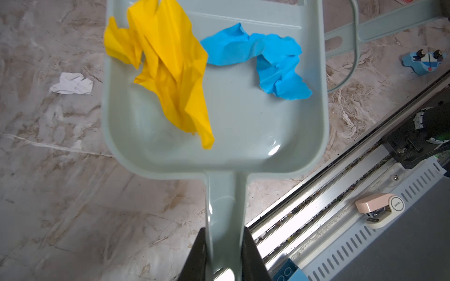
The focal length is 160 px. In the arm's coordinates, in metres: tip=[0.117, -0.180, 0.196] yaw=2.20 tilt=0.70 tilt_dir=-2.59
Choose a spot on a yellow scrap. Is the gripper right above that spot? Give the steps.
Yellow scrap: at (170, 72)
Going straight down, the gripper lands at: (220, 240)
Gap right in the image: about -0.030 m
Gap up in the image: about 0.088 m
Image right, in the arm's axes = (cos(yaw), sin(yaw)) = (cos(2.20), sin(2.20)) = (-0.589, 0.808)
Image up, in the arm's axes = (-sin(yaw), cos(yaw)) = (-0.808, -0.589)
Move = gap right * image right + gap up * image up = -0.030 * (-0.589, 0.808) + 0.088 * (-0.808, -0.589) = (-0.053, -0.076) m
Target = tip + move = (0.117, -0.180) + (-0.053, -0.076) = (0.064, -0.256) m
Distance to move = sqrt((-0.053)^2 + (-0.076)^2) = 0.093 m
Lined up (within 0.02 m)? 0.093 >= 0.02, so no
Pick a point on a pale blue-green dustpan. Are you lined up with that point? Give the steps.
Pale blue-green dustpan: at (243, 126)
Going straight down, the gripper lands at: (220, 240)
Gap right in the image: about 0.016 m
Gap up in the image: about 0.068 m
Image right, in the arm's axes = (cos(yaw), sin(yaw)) = (cos(2.20), sin(2.20)) = (-0.589, 0.808)
Image up, in the arm's axes = (-sin(yaw), cos(yaw)) = (-0.808, -0.589)
Move = gap right * image right + gap up * image up = 0.016 * (-0.589, 0.808) + 0.068 * (-0.808, -0.589) = (-0.064, -0.027) m
Target = tip + move = (0.117, -0.180) + (-0.064, -0.027) = (0.053, -0.207) m
Distance to move = sqrt((-0.064)^2 + (-0.027)^2) = 0.069 m
Lined up (within 0.02 m)? 0.069 >= 0.02, so no
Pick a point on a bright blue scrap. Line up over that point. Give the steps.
Bright blue scrap: at (268, 63)
Going straight down, the gripper lands at: (220, 240)
Gap right in the image: about 0.029 m
Gap up in the image: about 0.100 m
Image right, in the arm's axes = (cos(yaw), sin(yaw)) = (cos(2.20), sin(2.20)) = (-0.589, 0.808)
Image up, in the arm's axes = (-sin(yaw), cos(yaw)) = (-0.808, -0.589)
Move = gap right * image right + gap up * image up = 0.029 * (-0.589, 0.808) + 0.100 * (-0.808, -0.589) = (-0.098, -0.035) m
Target = tip + move = (0.117, -0.180) + (-0.098, -0.035) = (0.019, -0.215) m
Distance to move = sqrt((-0.098)^2 + (-0.035)^2) = 0.104 m
Lined up to begin with (within 0.02 m)? 0.104 >= 0.02, so no
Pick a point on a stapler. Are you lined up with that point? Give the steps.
Stapler: at (377, 209)
Going straight down, the gripper lands at: (220, 240)
Gap right in the image: about 0.273 m
Gap up in the image: about -0.003 m
Image right, in the arm's axes = (cos(yaw), sin(yaw)) = (cos(2.20), sin(2.20)) = (-0.589, 0.808)
Image up, in the arm's axes = (-sin(yaw), cos(yaw)) = (-0.808, -0.589)
Move = gap right * image right + gap up * image up = 0.273 * (-0.589, 0.808) + (-0.003) * (-0.808, -0.589) = (-0.158, 0.222) m
Target = tip + move = (0.117, -0.180) + (-0.158, 0.222) = (-0.041, 0.042) m
Distance to move = sqrt((-0.158)^2 + 0.222^2) = 0.272 m
Lined up (within 0.02 m)? 0.272 >= 0.02, so no
